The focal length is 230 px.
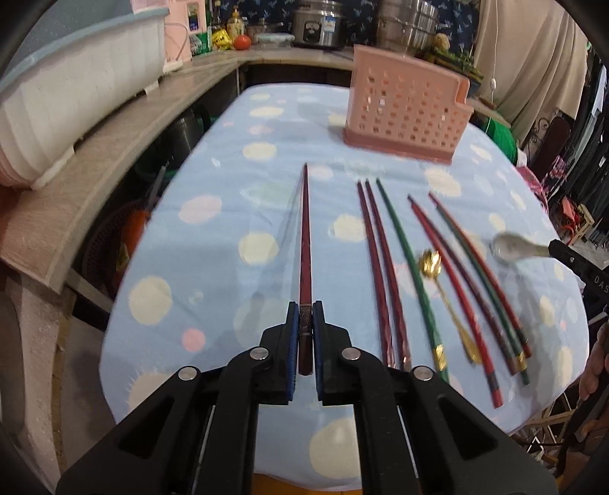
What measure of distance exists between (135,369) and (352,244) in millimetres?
220

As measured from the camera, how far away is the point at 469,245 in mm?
220

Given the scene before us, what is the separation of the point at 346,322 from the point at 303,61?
758 millimetres

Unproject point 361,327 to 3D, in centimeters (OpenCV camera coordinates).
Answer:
(4.3, 6.1, 16.9)

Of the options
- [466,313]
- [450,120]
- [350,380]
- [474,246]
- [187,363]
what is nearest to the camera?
[350,380]

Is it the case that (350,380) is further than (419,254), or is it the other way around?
(419,254)

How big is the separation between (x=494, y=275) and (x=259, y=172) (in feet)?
0.988

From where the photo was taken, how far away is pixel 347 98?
445 mm

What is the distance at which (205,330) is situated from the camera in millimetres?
159

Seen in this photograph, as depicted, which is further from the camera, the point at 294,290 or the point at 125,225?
the point at 125,225

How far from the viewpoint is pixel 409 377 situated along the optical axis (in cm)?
6.0

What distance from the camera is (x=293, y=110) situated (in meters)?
0.376

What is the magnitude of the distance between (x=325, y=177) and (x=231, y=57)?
0.546 metres

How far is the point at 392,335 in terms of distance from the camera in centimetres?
16.6

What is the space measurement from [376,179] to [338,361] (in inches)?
9.59

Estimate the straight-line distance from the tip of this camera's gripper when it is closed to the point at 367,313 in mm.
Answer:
69

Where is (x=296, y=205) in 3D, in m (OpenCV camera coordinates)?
(-0.009, -0.042, 0.235)

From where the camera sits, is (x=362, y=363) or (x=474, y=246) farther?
(x=474, y=246)

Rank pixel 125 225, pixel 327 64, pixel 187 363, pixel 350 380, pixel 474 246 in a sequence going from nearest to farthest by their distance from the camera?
pixel 350 380 < pixel 187 363 < pixel 474 246 < pixel 125 225 < pixel 327 64

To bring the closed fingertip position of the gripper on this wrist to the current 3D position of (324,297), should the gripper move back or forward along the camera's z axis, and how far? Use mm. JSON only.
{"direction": "forward", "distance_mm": 51}

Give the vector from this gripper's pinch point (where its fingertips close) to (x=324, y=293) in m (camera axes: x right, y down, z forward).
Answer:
(0.015, 0.002, 0.053)

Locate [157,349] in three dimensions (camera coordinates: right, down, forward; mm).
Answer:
(-116, 80, 144)

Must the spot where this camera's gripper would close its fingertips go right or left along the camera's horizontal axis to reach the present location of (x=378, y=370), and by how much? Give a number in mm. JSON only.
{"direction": "right", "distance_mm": 23}

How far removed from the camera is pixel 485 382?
0.447 feet

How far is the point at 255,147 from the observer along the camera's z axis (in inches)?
11.57

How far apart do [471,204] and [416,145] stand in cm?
11.7

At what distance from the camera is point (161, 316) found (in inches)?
6.29
